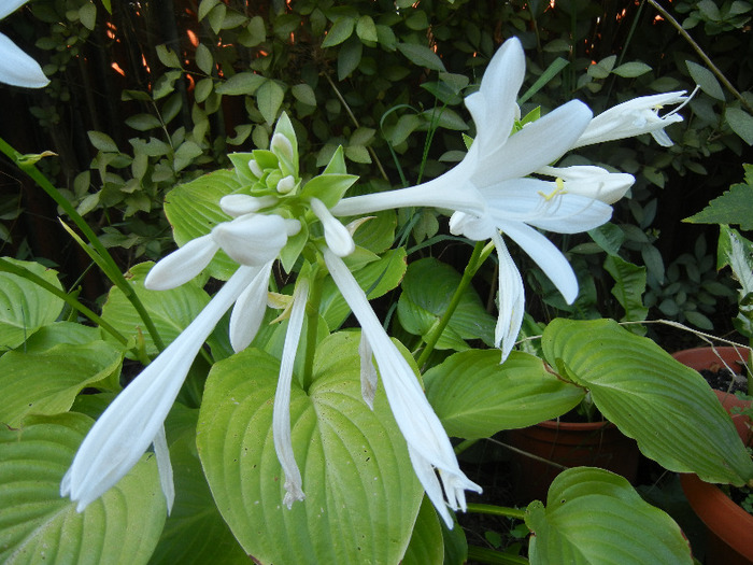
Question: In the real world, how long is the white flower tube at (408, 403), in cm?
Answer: 11.1 centimeters

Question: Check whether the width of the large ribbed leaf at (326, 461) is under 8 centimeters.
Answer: No

